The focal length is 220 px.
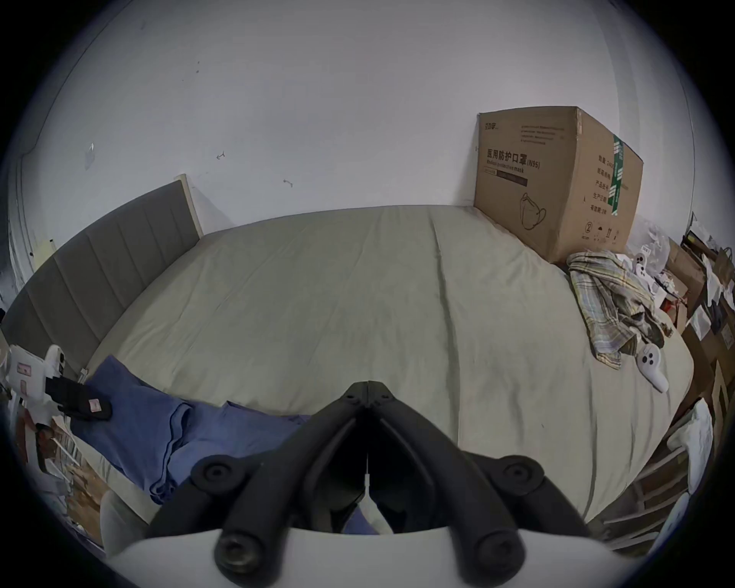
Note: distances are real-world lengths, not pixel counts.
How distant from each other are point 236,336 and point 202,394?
131 millimetres

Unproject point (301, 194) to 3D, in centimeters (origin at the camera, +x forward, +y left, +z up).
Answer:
(93.5, 31.5, 47.6)

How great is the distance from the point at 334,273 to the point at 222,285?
1.026ft

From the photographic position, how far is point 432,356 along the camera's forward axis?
30.4 centimetres

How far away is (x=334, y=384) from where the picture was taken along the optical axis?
10.91 inches

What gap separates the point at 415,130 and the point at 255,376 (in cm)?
105.9

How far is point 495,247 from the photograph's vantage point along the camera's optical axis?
0.582m

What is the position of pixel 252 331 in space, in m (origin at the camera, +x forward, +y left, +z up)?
(0.366, 0.213, -0.069)

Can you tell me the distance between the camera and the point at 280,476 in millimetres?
43

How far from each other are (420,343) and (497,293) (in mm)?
229

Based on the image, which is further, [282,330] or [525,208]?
[525,208]

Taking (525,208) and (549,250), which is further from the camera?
(525,208)

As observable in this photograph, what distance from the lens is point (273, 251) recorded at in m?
0.642

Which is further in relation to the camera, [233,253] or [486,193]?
[486,193]

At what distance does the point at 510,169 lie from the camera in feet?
2.065

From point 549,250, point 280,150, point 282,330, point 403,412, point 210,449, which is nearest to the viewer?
point 403,412

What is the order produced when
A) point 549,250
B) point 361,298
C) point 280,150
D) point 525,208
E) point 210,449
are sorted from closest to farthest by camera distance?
point 210,449
point 361,298
point 549,250
point 525,208
point 280,150

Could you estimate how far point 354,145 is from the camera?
32.12 inches

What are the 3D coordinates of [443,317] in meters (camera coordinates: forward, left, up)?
(0.367, -0.135, -0.040)

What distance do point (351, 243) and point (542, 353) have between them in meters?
0.557

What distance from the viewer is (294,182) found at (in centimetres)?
89.7

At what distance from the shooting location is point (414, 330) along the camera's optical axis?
347 mm

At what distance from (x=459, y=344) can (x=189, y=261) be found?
38.56 inches
